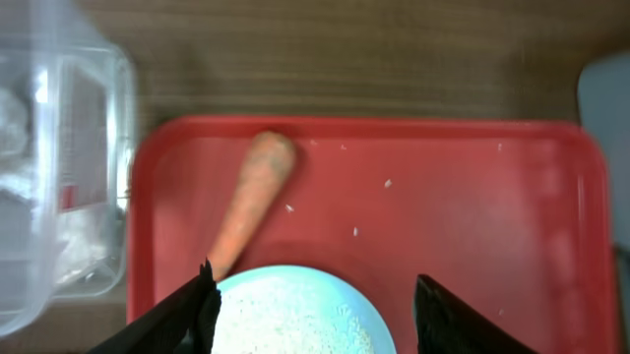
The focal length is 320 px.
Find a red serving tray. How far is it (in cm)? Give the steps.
Position in the image: (486, 219)
Endpoints: (128, 229), (609, 241)
Span in pixels = √((609 - 128)² + (241 - 229)²) = 481 px
Physical span ≈ 41.0 cm
Distance from the camera = focal length × physical span / span in pixels = 320 × 41.0 / 481 = 27.3 cm
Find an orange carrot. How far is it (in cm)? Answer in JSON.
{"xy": [270, 157], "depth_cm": 22.7}
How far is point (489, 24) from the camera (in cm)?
30.0
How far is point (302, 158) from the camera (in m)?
0.27
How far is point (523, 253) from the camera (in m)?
0.29
